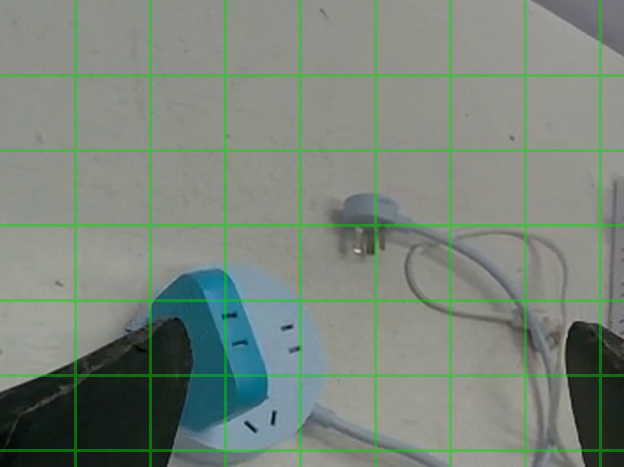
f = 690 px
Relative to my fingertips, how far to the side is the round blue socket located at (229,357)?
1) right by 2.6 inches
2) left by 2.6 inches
2) left by 2.6 inches

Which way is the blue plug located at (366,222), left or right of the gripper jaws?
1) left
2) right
1) left

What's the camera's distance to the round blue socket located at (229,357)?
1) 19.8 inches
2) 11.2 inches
2) 11.2 inches

